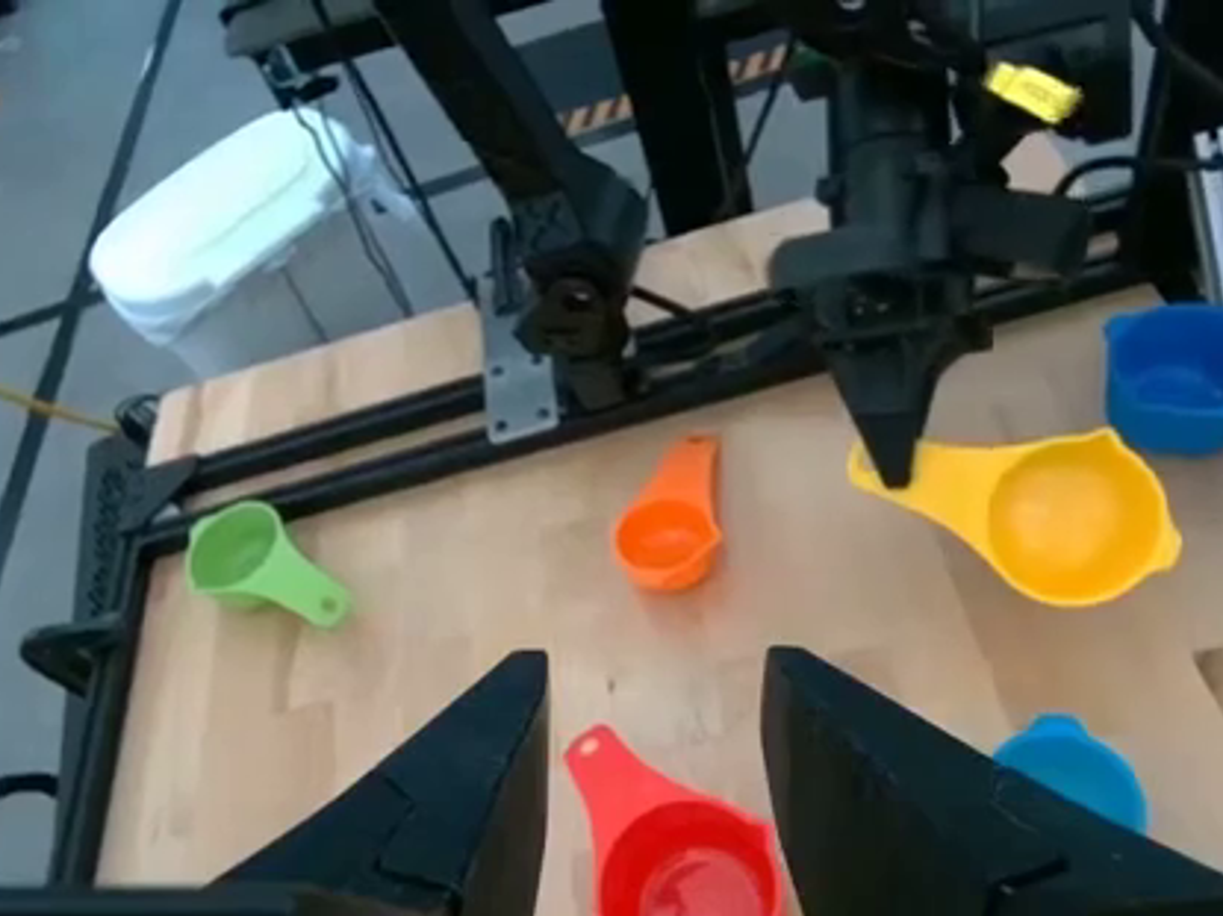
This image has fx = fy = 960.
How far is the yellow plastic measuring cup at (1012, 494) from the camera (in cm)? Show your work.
True size: about 6.3 cm
Opposite edges: (1010, 445), (1018, 587)
Size in the image = sqrt((1018 - 1010)^2 + (587 - 445)^2) = 142 px
Depth = focal length * true size / size in the image = 960 * 6.3 / 142 = 42.6 cm
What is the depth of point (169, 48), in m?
3.454
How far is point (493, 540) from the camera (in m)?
0.635
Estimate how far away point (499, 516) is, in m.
0.645
